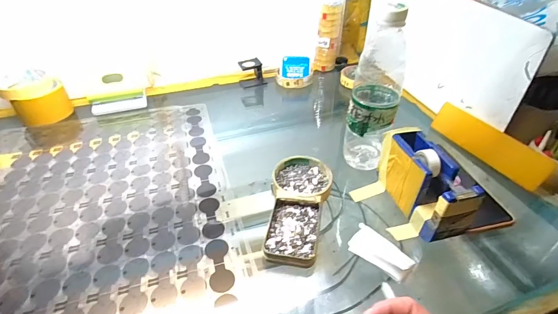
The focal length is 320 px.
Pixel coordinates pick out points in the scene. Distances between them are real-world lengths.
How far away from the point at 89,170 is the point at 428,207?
0.479m

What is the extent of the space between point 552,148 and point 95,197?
0.672 meters

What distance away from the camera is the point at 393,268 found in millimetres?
346

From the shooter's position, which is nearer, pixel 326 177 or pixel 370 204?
pixel 326 177

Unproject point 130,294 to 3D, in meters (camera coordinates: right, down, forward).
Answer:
(-0.154, 0.142, 0.333)

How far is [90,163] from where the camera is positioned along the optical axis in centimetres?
50.1

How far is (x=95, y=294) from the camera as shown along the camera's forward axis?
33.4cm

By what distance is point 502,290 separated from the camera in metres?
0.532

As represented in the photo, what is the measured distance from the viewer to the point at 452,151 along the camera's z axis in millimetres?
593

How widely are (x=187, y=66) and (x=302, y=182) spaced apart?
0.438m

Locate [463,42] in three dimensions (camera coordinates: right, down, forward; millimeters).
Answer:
(307, -190, 533)

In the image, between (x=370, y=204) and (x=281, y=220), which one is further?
(x=370, y=204)

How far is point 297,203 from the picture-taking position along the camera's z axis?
42.8cm

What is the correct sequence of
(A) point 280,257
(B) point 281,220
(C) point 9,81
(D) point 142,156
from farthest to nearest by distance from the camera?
1. (C) point 9,81
2. (D) point 142,156
3. (B) point 281,220
4. (A) point 280,257

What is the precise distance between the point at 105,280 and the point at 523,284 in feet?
2.039

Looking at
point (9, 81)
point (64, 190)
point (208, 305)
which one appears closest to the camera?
point (208, 305)

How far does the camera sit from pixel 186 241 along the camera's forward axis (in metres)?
0.385

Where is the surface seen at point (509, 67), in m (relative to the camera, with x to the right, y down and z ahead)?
(0.331, -0.128, 0.460)

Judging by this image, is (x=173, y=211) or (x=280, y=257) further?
(x=173, y=211)

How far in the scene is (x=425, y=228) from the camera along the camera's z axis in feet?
1.239

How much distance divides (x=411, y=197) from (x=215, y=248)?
0.248m

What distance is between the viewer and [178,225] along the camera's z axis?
15.87 inches

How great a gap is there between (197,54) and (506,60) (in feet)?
1.982
